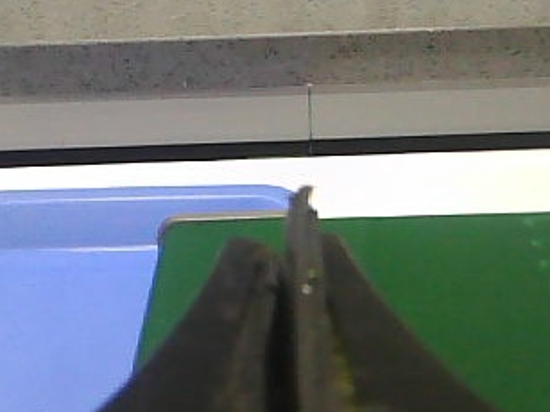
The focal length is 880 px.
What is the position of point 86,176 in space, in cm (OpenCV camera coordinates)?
(-13.0, -2.1, 61.2)

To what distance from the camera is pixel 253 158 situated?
629 mm

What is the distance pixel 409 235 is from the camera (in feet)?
1.400

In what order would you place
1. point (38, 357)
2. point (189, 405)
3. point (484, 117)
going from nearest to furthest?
point (189, 405)
point (38, 357)
point (484, 117)

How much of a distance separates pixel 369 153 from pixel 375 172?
0.120 ft

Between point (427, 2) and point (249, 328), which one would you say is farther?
point (427, 2)

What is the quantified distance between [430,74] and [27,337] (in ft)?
0.991

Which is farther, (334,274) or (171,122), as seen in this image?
(171,122)

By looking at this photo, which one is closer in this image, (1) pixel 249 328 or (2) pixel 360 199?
(1) pixel 249 328

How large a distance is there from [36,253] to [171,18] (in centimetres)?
18.5

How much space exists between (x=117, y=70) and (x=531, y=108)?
28.6 centimetres

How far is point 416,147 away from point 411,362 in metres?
0.553

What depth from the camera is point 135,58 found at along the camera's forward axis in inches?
22.88

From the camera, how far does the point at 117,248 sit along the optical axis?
53.6 centimetres

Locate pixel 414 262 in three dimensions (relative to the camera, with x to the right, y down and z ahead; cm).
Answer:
(6.4, 2.6, 41.0)

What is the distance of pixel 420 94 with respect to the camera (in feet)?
1.968

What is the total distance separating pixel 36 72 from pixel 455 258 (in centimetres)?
32.3

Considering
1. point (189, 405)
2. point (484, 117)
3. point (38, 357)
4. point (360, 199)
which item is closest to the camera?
point (189, 405)

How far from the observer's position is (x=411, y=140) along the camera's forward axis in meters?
0.627

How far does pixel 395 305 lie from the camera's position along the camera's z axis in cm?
38.6

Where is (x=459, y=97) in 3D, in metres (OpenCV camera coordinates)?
(0.128, -0.075, 0.602)

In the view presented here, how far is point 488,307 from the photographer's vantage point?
0.383 m

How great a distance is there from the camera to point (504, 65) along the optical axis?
1.904ft
